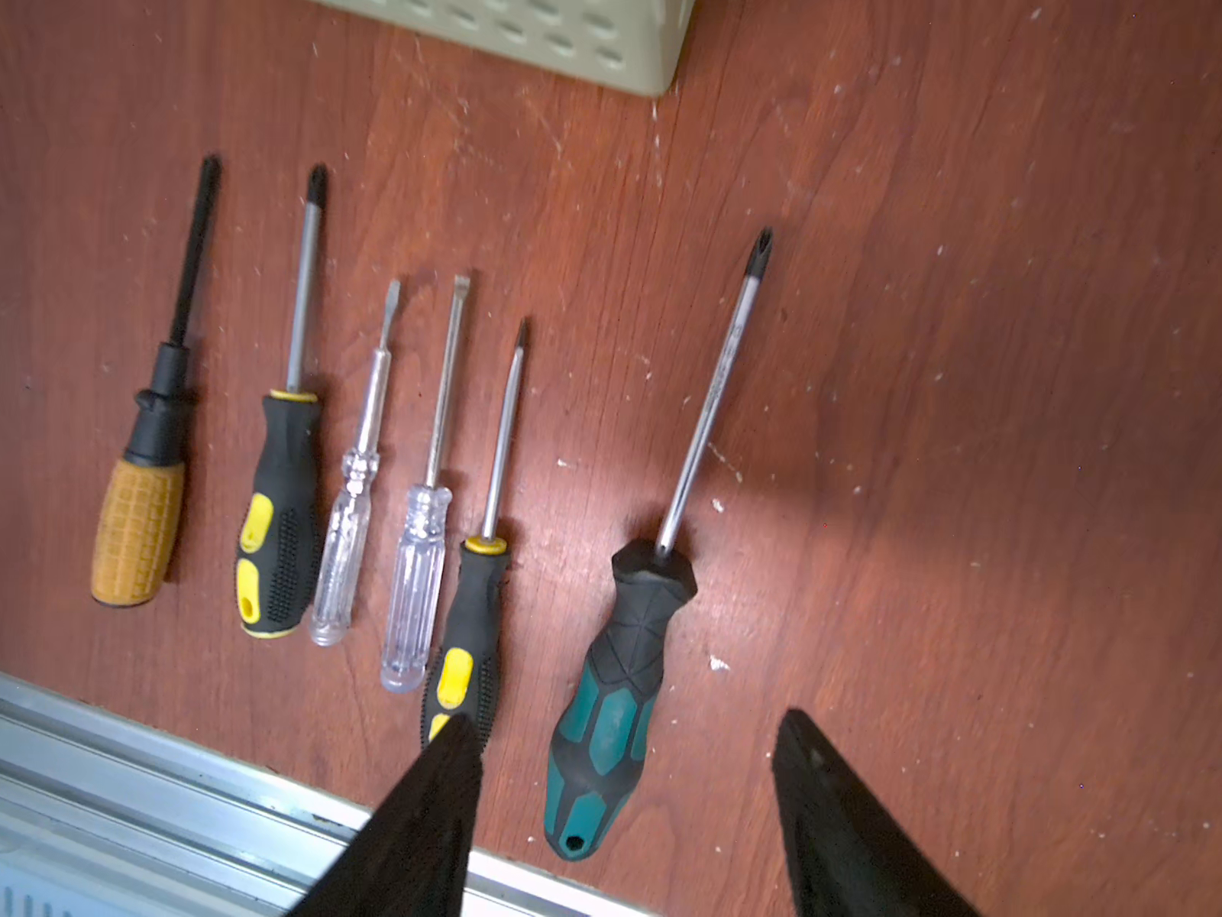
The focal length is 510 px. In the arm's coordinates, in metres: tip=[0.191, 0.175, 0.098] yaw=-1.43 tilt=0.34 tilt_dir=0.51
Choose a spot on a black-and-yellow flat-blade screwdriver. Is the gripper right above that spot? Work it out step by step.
Black-and-yellow flat-blade screwdriver: at (276, 568)
Going straight down, the gripper lands at: (655, 589)
Gap right in the picture ≈ -0.135 m
Gap up in the picture ≈ -0.002 m
Picture right, in the arm's axes = (cos(yaw), sin(yaw)) = (cos(-1.43), sin(-1.43)) = (0.140, -0.990)
Picture up, in the arm's axes = (-sin(yaw), cos(yaw)) = (0.990, 0.140)
Move = gap right * picture right + gap up * picture up = -0.135 * (0.140, -0.990) + (-0.002) * (0.990, 0.140) = (-0.021, 0.133) m
New position = tip + move = (0.191, 0.175) + (-0.021, 0.133) = (0.170, 0.308) m
Distance to move = sqrt((-0.021)^2 + 0.133^2) = 0.135 m
Lined up (within 0.02 m)? 0.135 >= 0.02, so no
